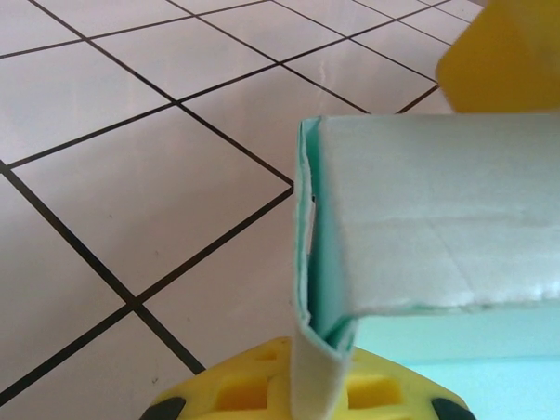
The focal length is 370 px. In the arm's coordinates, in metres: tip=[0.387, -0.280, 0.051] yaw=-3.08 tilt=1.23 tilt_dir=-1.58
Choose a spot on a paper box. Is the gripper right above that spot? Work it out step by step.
Paper box: pixel (446, 214)
Going straight down, the gripper lands at: (300, 358)
Error right in the picture ≈ 0.013 m
Error up in the picture ≈ 0.001 m
Picture right, in the arm's axes = (cos(yaw), sin(yaw)) = (cos(-3.08), sin(-3.08)) = (-0.998, -0.062)
Picture up, in the arm's axes = (-sin(yaw), cos(yaw)) = (0.062, -0.998)
Move = error right × picture right + error up × picture up = 0.013 × (-0.998, -0.062) + 0.001 × (0.062, -0.998) = (-0.013, -0.002) m
Target = tip + move = (0.387, -0.280) + (-0.013, -0.002) = (0.374, -0.282) m
Distance to move = √((-0.013)² + (-0.002)²) = 0.013 m
Lined up (within 0.02 m)? 0.013 < 0.02, so yes
